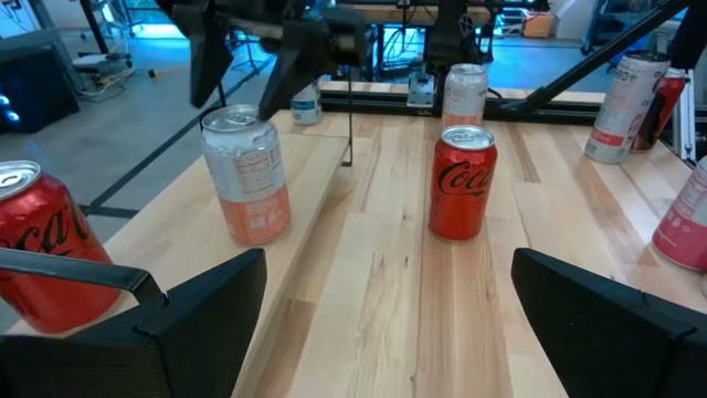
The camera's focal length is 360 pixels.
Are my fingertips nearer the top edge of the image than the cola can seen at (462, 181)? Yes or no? No.
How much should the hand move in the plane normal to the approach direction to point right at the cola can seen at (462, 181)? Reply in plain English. In gripper coordinates, pointing the fingers straight at the cola can seen at (462, 181) calls for a shift of 0.096 m to the right and 0.049 m down.
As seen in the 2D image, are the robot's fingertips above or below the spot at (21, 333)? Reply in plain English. The robot's fingertips appear above the spot at (21, 333) in the 2D image.
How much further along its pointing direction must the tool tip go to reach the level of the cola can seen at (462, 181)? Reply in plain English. 0.252 m or so.
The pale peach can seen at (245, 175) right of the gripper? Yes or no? No.
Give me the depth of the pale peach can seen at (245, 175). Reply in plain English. Maybe 0.311 m.
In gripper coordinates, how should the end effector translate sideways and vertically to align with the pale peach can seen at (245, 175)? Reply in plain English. You'd move 0.108 m to the left and 0.028 m down.
